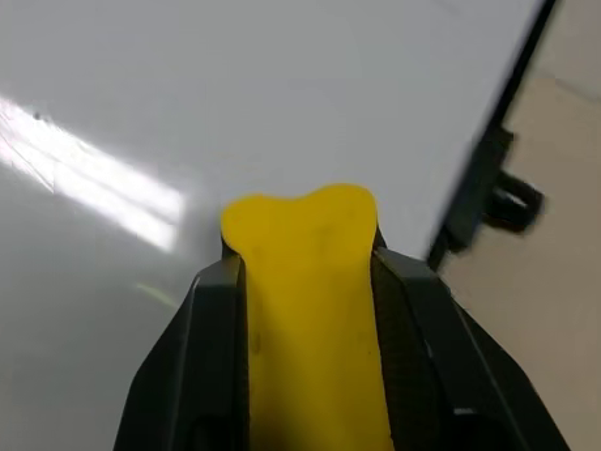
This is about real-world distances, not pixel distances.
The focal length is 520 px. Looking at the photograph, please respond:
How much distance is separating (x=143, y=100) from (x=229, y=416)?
8.6 cm

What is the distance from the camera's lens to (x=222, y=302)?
0.076 metres

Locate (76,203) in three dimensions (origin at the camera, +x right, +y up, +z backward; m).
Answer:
(-0.052, 0.005, -0.115)

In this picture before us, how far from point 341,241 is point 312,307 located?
0.57 inches

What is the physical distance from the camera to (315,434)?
0.084 m

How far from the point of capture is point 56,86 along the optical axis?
0.120m

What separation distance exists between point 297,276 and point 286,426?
2.7 cm

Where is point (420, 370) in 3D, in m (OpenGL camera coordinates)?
(0.016, -0.020, -0.071)

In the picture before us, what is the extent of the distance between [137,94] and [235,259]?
0.052 metres

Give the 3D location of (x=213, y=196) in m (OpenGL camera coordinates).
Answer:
(-0.020, 0.007, -0.119)

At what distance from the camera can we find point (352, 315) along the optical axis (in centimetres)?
9.4

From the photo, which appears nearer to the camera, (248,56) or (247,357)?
(247,357)

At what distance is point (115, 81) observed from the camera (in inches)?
4.78

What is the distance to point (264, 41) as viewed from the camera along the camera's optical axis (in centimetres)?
12.7

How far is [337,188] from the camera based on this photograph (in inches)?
4.25

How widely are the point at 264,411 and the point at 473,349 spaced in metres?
0.036

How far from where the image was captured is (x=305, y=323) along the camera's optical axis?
0.306ft

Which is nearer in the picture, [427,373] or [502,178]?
[427,373]

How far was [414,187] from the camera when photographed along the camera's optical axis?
0.407ft

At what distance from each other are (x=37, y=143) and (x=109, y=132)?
17 millimetres

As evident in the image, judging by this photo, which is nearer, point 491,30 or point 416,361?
point 416,361
